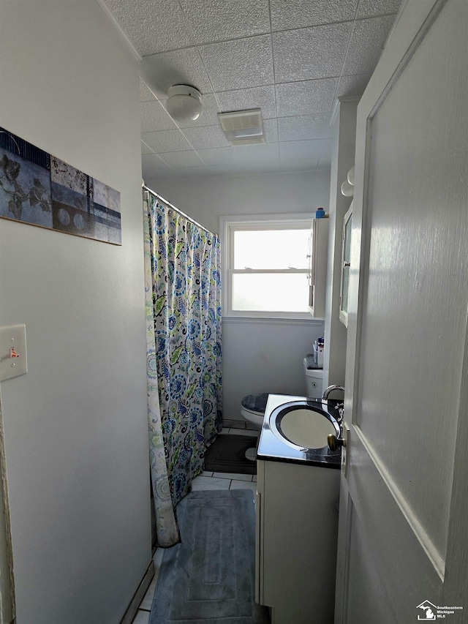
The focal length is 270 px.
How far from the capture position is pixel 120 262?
1.12 m

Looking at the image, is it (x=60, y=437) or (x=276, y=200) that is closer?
(x=60, y=437)

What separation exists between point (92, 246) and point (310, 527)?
1.37m

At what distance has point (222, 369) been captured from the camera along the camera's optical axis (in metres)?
2.89

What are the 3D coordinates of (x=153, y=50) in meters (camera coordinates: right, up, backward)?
(-0.35, 1.14, -1.19)

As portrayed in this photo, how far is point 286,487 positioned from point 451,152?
119cm

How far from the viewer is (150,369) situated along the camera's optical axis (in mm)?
1400

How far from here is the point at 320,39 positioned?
3.79 feet

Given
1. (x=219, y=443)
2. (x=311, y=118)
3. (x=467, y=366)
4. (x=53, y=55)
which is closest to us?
(x=467, y=366)

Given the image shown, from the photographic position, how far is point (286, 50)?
1202 mm

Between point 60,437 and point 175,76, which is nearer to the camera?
point 60,437

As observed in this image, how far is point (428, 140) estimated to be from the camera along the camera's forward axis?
18.3 inches

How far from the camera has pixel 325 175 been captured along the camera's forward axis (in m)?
2.51

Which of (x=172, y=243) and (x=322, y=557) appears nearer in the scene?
(x=322, y=557)

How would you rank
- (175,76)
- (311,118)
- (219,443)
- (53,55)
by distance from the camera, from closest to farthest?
(53,55) → (175,76) → (311,118) → (219,443)

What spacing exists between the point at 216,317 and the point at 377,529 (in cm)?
216

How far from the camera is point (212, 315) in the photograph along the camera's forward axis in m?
2.57

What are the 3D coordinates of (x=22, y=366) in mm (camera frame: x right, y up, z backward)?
(-545, -139, -703)

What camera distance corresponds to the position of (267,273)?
2.84 metres

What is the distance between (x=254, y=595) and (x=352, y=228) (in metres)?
1.71

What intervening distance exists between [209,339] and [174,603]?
5.51ft

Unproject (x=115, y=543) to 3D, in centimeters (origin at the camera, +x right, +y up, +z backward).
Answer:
(-48, -93, -109)

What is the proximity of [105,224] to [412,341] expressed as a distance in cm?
102
